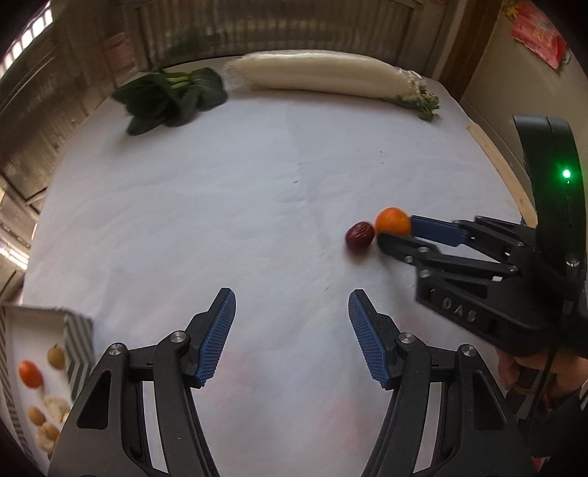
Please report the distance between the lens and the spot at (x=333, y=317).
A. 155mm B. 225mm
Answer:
A
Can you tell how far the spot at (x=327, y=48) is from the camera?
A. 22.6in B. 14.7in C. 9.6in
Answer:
B
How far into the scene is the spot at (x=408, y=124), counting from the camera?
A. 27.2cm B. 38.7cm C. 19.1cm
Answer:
A
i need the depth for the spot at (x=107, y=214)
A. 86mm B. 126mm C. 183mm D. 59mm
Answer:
C
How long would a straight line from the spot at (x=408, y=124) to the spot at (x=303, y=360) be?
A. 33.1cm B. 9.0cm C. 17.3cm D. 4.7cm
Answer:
A
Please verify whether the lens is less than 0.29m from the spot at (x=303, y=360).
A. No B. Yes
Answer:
B
